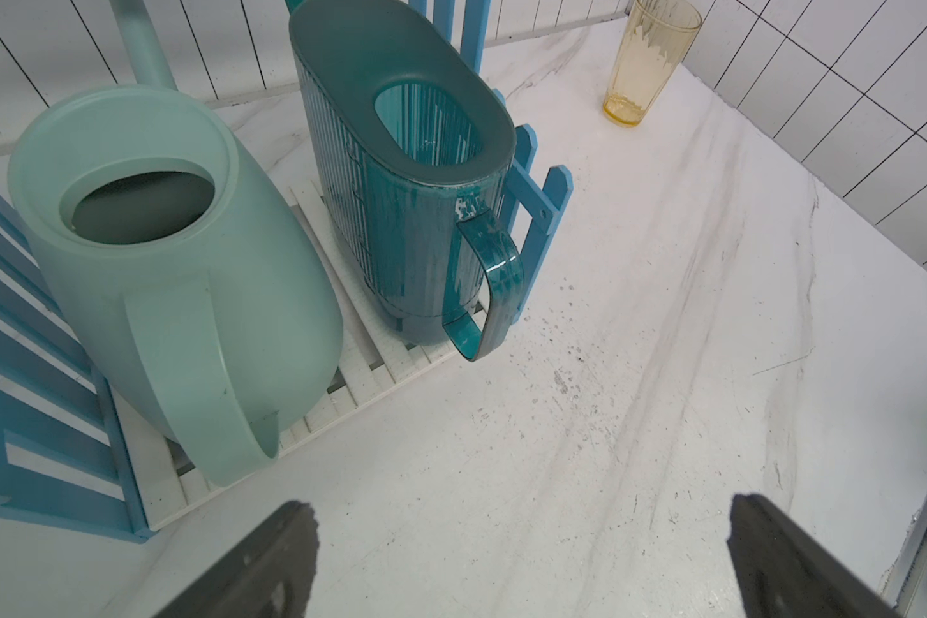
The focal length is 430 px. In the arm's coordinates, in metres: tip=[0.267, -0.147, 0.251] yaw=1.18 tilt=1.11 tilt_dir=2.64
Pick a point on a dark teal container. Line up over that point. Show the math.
Dark teal container: pixel (404, 166)
Where the gripper would land: (422, 571)
Gap right in the image ≈ -0.037 m
Gap up in the image ≈ 0.138 m
Image right, in the arm's axes = (cos(yaw), sin(yaw)) = (cos(1.18), sin(1.18)) = (0.381, 0.925)
Image up, in the arm's axes = (-sin(yaw), cos(yaw)) = (-0.925, 0.381)
Move = gap right × image right + gap up × image up = -0.037 × (0.381, 0.925) + 0.138 × (-0.925, 0.381) = (-0.142, 0.018) m
Target = tip + move = (0.267, -0.147) + (-0.142, 0.018) = (0.125, -0.129) m
Length of the move = √((-0.142)² + 0.018²) = 0.143 m
Lined up to begin with (within 0.02 m)? 0.143 ≥ 0.02, so no
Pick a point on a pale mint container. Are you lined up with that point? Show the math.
Pale mint container: pixel (172, 258)
Where the gripper would land: (422, 571)
Gap right in the image ≈ -0.124 m
Gap up in the image ≈ 0.091 m
Image right, in the arm's axes = (cos(yaw), sin(yaw)) = (cos(1.18), sin(1.18)) = (0.381, 0.925)
Image up, in the arm's axes = (-sin(yaw), cos(yaw)) = (-0.925, 0.381)
Move = gap right × image right + gap up × image up = -0.124 × (0.381, 0.925) + 0.091 × (-0.925, 0.381) = (-0.131, -0.080) m
Target = tip + move = (0.267, -0.147) + (-0.131, -0.080) = (0.136, -0.227) m
Length of the move = √((-0.131)² + (-0.080)²) = 0.153 m
Lined up (within 0.02 m)? 0.153 ≥ 0.02, so no
